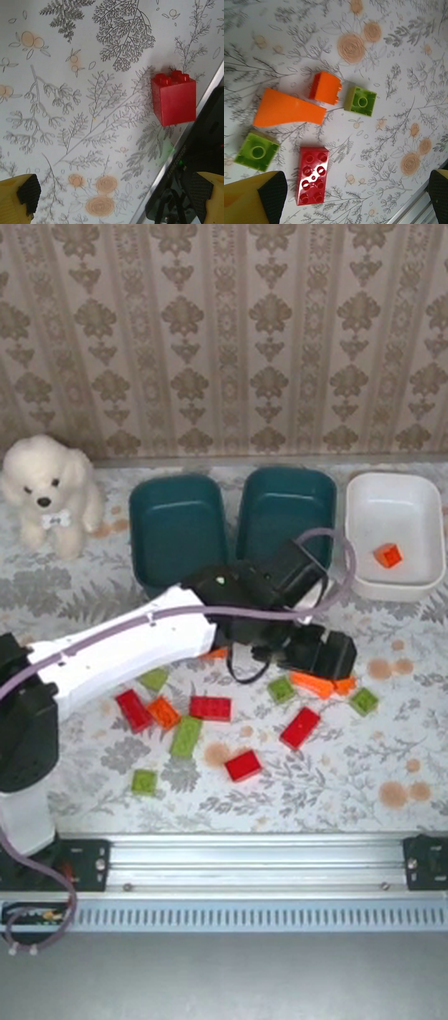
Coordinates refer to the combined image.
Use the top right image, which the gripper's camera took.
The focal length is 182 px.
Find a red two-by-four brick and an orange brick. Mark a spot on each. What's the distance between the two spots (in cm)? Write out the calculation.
Red two-by-four brick: pixel (312, 175), depth ~ 20.8 cm
Orange brick: pixel (325, 86), depth ~ 19.7 cm
Offset across the image ~ 10.1 cm
Depth offset = 20.8 - 19.7 = 1.1 cm
Distance = sqrt(offset across the image**2 + depth offset**2) = sqrt(10.1**2 + 1.1**2) = 10.2 cm
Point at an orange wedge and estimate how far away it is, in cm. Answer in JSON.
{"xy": [287, 113], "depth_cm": 18.0}
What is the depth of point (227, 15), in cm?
17.9
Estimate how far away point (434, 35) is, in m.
0.299
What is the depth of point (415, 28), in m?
0.281
